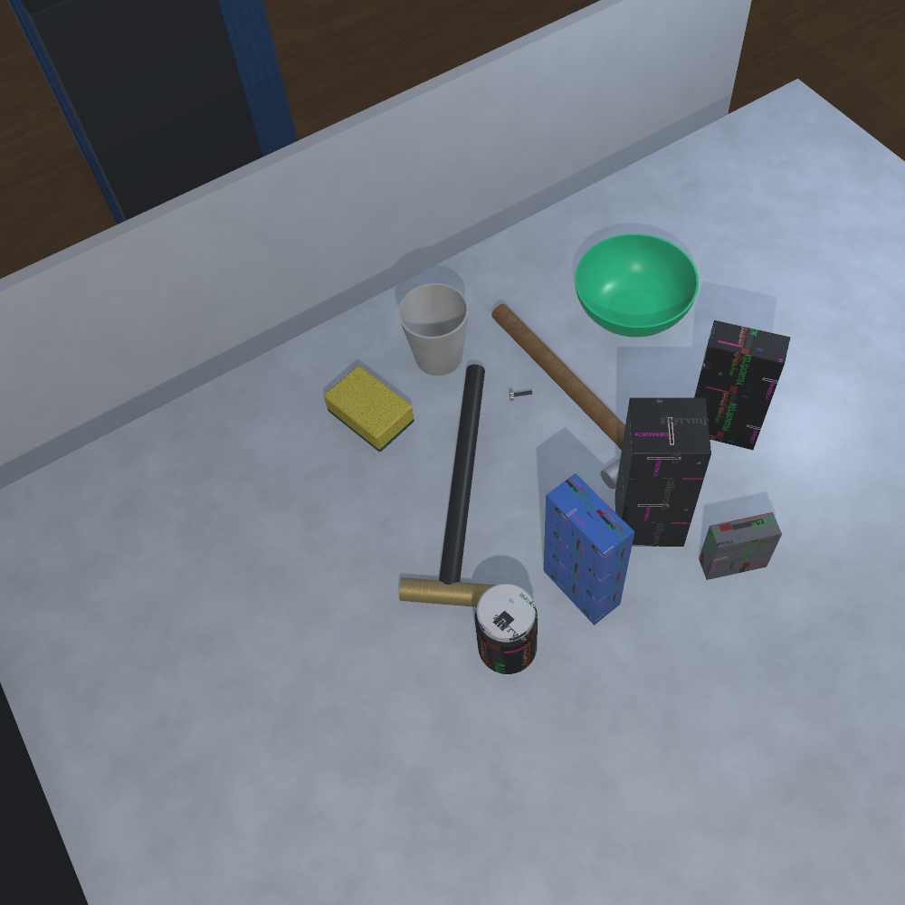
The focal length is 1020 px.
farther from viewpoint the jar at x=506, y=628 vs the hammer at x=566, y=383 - the hammer
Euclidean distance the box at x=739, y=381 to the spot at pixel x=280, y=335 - 0.8 m
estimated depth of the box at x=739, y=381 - 1.2 m
